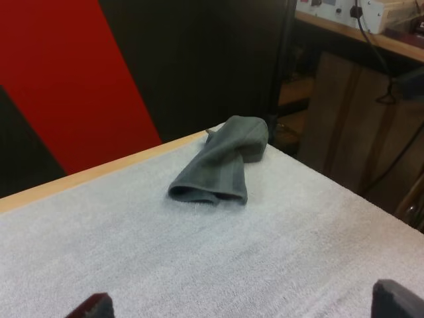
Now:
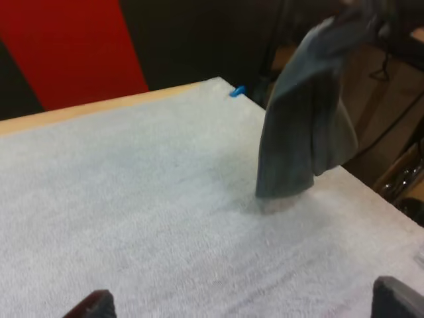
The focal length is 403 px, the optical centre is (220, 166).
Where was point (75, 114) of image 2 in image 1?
[94, 175]
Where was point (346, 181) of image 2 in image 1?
[366, 210]
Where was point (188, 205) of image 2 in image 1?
[210, 253]
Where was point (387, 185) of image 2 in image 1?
[411, 208]
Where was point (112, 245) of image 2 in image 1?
[139, 303]
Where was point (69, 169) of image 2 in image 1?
[91, 231]
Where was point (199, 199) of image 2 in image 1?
[220, 246]
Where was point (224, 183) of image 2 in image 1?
[244, 226]
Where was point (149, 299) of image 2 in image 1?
out of view
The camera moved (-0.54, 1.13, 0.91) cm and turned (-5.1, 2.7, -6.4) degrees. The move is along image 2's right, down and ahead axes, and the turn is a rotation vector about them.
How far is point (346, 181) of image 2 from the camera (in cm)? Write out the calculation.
In image 1: (366, 210)
Lens distortion: small
Without the rotation = (366, 210) rotated by (5.1, -2.7, 6.4) degrees = (340, 188)
Parallax in y = 188 − 181 = 7 px, too small to triangulate
Estimated depth ≈ 57.0 cm
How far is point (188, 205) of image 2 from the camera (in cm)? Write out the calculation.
In image 1: (210, 253)
Lens distortion: small
Without the rotation = (210, 253) rotated by (5.1, -2.7, 6.4) degrees = (184, 214)
Parallax in y = 214 − 205 = 9 px, too small to triangulate
Estimated depth ≈ 46.8 cm
